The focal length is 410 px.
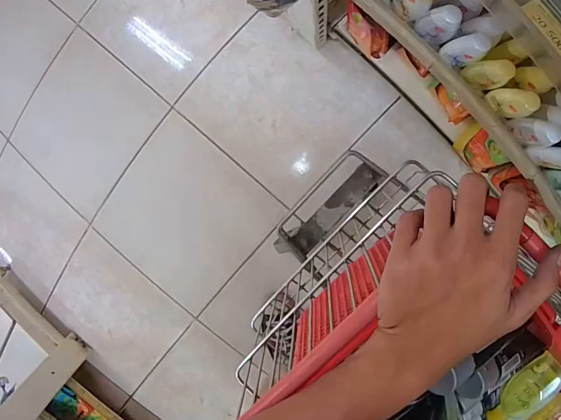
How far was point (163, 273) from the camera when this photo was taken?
1006 millimetres

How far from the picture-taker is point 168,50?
911mm

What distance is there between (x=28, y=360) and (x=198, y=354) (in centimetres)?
47.7

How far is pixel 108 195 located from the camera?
979 mm

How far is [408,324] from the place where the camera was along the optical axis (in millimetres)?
243

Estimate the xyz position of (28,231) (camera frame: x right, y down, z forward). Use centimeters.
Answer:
(-70.3, 3.6, 99.3)

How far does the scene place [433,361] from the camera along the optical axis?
22.9 cm

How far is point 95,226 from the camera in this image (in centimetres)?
99.2

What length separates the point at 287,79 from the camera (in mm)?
914

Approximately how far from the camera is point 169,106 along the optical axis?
3.080 feet

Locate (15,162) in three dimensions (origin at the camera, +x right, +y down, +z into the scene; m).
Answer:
(-0.730, -0.152, 0.960)

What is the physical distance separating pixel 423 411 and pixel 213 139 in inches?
30.04

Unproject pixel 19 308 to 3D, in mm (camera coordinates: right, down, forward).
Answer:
(-736, 241, 959)

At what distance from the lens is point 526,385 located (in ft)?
1.28
